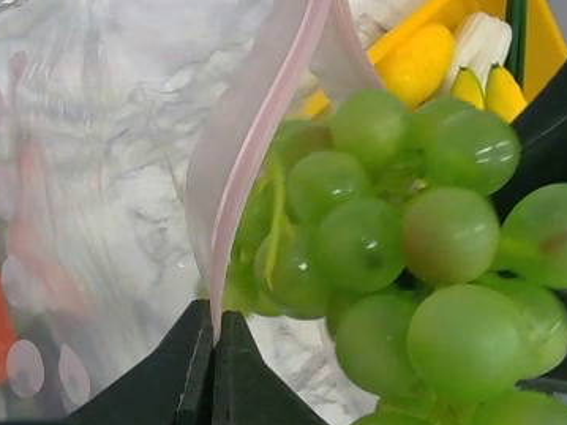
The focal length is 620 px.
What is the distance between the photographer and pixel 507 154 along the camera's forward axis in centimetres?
13.2

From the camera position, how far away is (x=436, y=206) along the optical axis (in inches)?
4.80

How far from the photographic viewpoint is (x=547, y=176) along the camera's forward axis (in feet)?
0.467

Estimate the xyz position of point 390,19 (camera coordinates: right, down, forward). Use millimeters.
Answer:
(102, -184, 610)

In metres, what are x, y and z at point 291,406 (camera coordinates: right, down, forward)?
(0.001, 0.027, 0.085)

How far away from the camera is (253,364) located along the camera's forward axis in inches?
4.04

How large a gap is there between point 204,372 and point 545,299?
6.7 centimetres

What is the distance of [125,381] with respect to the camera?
0.305 feet

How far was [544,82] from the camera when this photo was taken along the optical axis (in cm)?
68.5

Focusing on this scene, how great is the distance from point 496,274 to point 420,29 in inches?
18.40

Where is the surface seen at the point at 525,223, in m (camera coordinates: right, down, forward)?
(0.046, 0.002, 0.122)

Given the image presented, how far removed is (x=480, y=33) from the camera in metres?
0.615

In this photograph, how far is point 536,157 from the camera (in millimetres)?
142

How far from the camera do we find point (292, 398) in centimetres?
8.9
